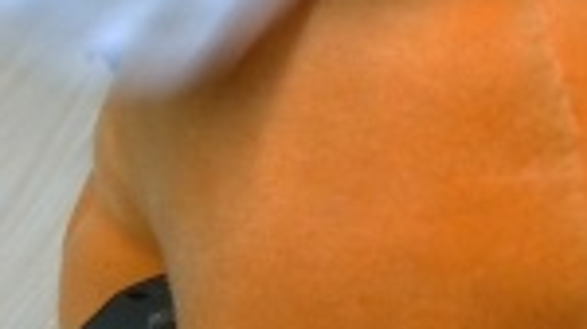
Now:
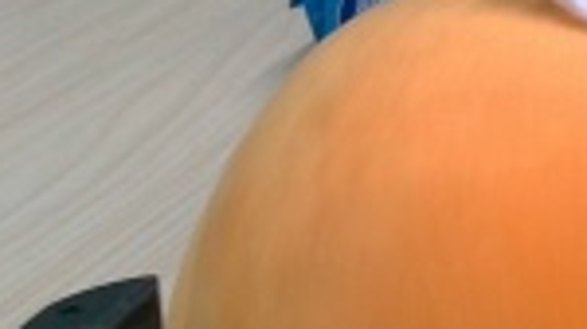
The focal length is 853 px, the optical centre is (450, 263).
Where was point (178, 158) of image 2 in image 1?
[18, 251]
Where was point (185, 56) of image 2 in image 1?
[15, 141]
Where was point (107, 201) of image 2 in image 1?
out of view
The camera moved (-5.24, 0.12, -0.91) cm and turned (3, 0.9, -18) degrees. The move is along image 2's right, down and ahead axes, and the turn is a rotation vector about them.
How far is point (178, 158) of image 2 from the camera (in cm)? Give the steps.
Same point in image 1: (18, 251)
Lens distortion: small
Without the rotation = (18, 251) rotated by (-3, -0.9, 18) degrees = (21, 159)
Parallax in x = 21 - 178 = -157 px
Pixels from centre = 21 - 450 = -429 px
Depth = (focal length * move right - pixels from centre * move ahead) / parallax = (853 * (-5.24) - (-429) * (-0.91)) / (-157) = (-4469.72 - 390.39) / (-157) = -4860.11 / (-157) = 31.0 cm
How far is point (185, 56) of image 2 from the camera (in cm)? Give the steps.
Same point in image 1: (15, 141)
Lens distortion: small
Without the rotation = (15, 141) rotated by (-3, -0.9, 18) degrees = (55, 55)
Parallax in x = 55 - 185 = -130 px
Pixels from centre = 55 - 450 = -395 px
Depth = (focal length * move right - pixels from centre * move ahead) / parallax = (853 * (-5.24) - (-395) * (-0.91)) / (-130) = (-4469.72 - 359.45) / (-130) = -4829.17 / (-130) = 37.1 cm
